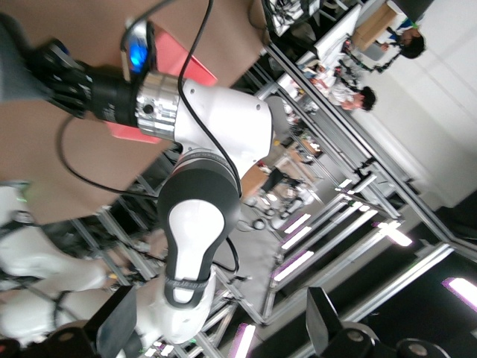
Q1. Are my finger tips less than 17 cm off from the grey cloth at pixel (19,85)?
A1. No

